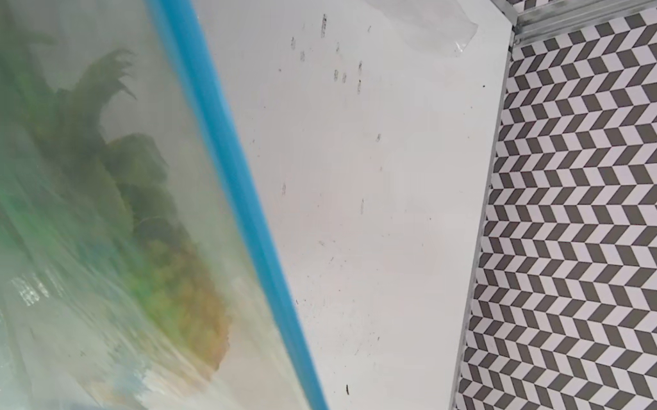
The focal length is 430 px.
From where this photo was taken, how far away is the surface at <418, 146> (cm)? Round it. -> 54 centimeters
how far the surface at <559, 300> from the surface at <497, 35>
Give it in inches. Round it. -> 15 inches
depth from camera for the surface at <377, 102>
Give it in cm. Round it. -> 50 centimeters
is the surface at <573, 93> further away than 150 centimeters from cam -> no
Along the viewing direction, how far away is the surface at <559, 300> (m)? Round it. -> 0.57 meters
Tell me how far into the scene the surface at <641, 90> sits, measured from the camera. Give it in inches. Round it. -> 21 inches
